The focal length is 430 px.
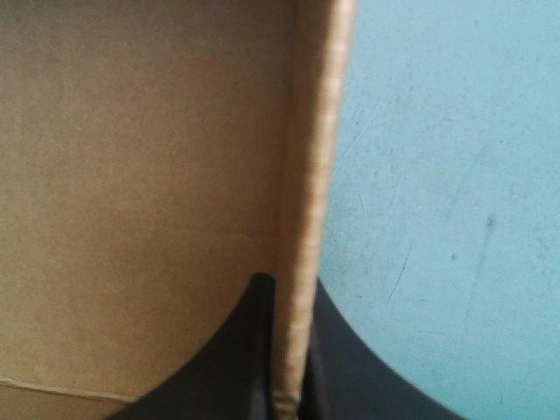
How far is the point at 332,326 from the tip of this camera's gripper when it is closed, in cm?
3.4

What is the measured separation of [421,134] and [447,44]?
0.223ft

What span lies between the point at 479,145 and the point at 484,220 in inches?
2.09

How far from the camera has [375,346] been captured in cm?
29.9

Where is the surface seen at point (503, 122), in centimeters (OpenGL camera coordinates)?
(16.0, 4.8, -31.2)

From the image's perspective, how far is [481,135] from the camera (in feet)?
1.019

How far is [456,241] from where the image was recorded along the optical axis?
0.307 metres

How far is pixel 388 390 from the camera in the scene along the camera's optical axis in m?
0.068

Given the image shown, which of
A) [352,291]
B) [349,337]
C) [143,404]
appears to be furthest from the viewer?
[352,291]

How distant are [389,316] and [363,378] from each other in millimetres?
245

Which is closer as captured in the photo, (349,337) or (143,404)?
(143,404)

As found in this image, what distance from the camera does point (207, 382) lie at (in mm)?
69

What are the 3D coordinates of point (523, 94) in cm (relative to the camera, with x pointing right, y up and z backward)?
(17.6, 6.9, -31.4)

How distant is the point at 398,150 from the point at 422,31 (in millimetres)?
87

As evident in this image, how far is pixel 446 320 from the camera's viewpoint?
303 mm

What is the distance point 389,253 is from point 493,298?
0.079 metres

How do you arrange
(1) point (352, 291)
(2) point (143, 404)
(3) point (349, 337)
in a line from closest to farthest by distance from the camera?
1. (2) point (143, 404)
2. (3) point (349, 337)
3. (1) point (352, 291)

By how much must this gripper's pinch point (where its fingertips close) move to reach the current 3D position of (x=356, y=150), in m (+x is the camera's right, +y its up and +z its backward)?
(0.053, 0.060, -0.183)

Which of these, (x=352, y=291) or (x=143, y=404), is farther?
(x=352, y=291)

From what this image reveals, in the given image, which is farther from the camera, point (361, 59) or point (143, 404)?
point (361, 59)

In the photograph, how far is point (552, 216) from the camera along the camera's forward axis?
31.0 cm

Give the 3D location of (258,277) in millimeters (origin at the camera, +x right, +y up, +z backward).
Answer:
(-5, -23, -113)

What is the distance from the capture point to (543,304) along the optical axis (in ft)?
1.008

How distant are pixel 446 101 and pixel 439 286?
13.1 centimetres

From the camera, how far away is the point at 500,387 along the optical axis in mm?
303

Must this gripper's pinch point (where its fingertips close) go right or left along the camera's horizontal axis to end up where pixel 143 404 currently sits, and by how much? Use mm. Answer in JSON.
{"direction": "left", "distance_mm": 20}

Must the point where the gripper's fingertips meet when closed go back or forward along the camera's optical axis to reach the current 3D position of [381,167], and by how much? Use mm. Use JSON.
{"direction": "forward", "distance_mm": 184}
